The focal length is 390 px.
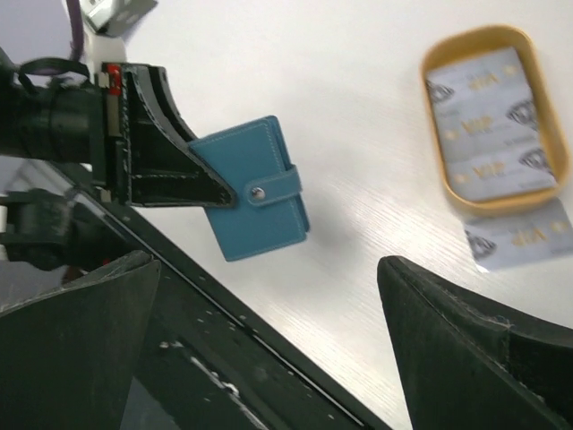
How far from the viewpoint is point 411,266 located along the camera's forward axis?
0.124m

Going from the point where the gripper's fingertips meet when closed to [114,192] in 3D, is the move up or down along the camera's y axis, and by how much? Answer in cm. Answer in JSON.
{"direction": "up", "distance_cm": 3.4}

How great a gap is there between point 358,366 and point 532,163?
25.6cm

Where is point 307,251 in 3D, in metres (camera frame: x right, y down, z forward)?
(0.023, 0.041, 0.440)

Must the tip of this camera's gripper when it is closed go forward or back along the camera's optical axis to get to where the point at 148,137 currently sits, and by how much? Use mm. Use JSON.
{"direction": "forward", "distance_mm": 127}

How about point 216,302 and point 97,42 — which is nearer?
point 97,42

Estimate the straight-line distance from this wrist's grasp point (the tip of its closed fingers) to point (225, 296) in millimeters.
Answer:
333

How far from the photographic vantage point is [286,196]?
30.3cm

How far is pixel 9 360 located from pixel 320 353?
0.370 metres

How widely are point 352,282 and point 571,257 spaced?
19.6cm

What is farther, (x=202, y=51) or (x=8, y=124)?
(x=202, y=51)

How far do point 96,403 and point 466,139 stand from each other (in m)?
0.394

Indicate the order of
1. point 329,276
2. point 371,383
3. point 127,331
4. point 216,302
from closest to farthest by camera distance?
point 127,331, point 371,383, point 329,276, point 216,302

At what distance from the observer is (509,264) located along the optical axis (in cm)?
36.2

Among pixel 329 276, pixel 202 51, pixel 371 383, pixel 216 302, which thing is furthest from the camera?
pixel 202 51

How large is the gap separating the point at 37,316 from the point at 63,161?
9.60 inches

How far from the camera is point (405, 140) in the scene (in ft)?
1.419

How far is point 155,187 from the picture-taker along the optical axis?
0.292 metres

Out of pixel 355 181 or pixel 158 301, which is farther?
pixel 158 301

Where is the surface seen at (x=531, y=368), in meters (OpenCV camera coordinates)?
(0.040, 0.025, 0.064)

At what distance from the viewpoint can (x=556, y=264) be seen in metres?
0.349

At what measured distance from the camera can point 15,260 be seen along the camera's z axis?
0.442 m

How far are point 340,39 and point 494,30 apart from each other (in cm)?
18.2

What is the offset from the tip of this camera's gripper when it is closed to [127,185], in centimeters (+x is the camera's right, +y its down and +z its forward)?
(-10.8, -3.9, 12.8)

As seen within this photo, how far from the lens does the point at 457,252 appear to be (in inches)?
15.03

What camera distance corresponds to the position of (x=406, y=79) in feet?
1.482

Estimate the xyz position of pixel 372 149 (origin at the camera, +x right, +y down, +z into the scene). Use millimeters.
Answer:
(97, -75, 444)
